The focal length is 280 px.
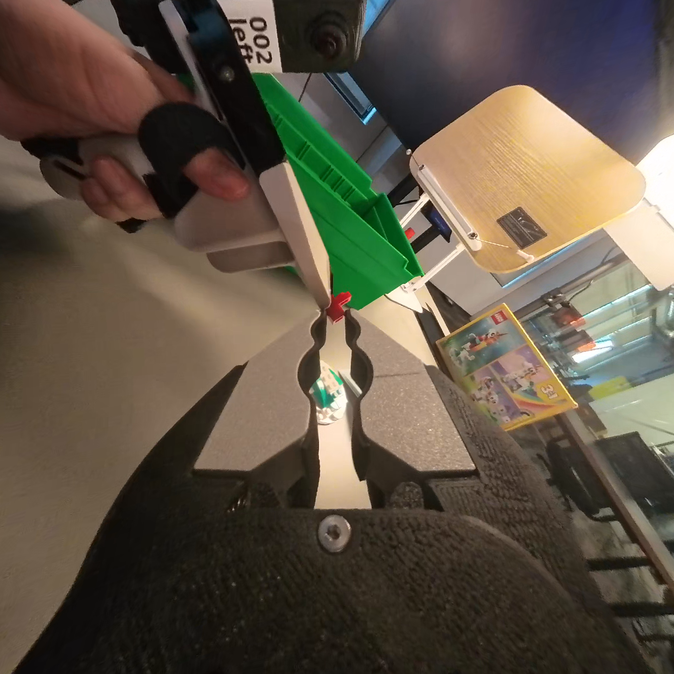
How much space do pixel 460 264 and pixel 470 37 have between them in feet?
10.981

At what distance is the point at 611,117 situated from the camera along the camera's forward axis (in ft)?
4.528

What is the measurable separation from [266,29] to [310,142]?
0.897 ft

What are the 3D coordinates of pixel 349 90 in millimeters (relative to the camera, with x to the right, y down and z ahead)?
(100, -2042, 2342)

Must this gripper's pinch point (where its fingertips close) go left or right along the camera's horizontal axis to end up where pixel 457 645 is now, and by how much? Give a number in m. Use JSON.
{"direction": "right", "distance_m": 0.017}

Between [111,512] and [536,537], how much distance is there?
8.3 centimetres

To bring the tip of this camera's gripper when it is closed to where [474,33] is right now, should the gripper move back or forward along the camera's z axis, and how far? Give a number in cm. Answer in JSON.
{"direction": "forward", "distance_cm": 92.2}

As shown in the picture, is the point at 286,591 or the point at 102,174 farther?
the point at 102,174

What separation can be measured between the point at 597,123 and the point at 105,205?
2125mm

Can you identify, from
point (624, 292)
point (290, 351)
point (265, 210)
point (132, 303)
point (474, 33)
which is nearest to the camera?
point (290, 351)

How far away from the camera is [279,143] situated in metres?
0.117

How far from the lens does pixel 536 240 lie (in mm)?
435

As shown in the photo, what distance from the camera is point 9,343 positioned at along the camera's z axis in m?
0.128

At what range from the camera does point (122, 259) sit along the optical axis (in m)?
0.190

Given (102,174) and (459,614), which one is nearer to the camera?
(459,614)

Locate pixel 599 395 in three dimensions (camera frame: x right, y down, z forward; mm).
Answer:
(4374, 980, 4714)

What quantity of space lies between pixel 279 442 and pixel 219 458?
0.014 meters

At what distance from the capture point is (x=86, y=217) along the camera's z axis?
0.188m

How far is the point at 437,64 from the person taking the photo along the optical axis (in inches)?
44.46

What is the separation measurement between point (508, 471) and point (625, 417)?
6.346m

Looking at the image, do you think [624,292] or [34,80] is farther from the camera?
[624,292]

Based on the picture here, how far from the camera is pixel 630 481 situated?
223.0cm

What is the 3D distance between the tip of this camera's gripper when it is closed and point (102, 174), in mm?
129

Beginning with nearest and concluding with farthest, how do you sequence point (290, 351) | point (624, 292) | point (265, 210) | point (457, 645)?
point (457, 645) → point (290, 351) → point (265, 210) → point (624, 292)

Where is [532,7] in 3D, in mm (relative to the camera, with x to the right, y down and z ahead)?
(723, -1219, 1046)

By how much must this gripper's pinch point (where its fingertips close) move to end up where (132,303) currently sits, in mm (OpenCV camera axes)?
(-129, -7, 25)

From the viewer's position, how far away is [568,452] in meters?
2.368
